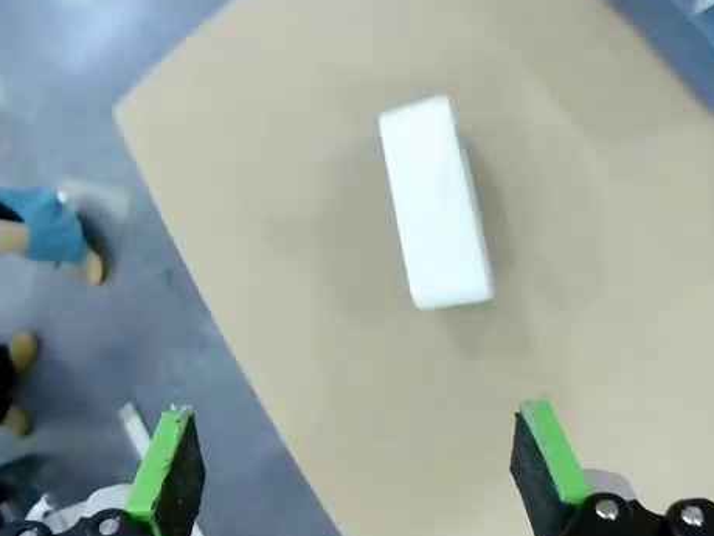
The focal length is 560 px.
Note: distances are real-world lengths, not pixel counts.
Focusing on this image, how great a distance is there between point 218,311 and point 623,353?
0.323 m

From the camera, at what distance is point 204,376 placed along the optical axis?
1.464 meters

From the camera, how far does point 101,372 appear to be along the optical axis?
1.577 m

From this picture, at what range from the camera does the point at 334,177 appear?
1.451ft

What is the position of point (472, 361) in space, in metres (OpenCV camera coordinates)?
(0.084, 0.067, 0.398)

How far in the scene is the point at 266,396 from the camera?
44.7 cm

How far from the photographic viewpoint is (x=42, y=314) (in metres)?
1.674

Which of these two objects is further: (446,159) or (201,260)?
(201,260)

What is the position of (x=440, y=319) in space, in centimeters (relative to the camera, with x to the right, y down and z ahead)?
(6.1, 3.7, 40.8)

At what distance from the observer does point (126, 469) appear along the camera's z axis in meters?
1.526

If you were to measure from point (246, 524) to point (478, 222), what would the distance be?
131.6 centimetres

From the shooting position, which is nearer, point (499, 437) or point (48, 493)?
point (499, 437)

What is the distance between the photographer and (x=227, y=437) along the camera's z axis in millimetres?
1430

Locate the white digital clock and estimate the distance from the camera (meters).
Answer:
(433, 204), 0.344 meters

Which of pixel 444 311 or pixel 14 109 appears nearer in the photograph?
pixel 444 311

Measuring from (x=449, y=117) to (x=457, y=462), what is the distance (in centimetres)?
24.4

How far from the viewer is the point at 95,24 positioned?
173.3 centimetres

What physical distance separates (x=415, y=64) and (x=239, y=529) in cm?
135.9
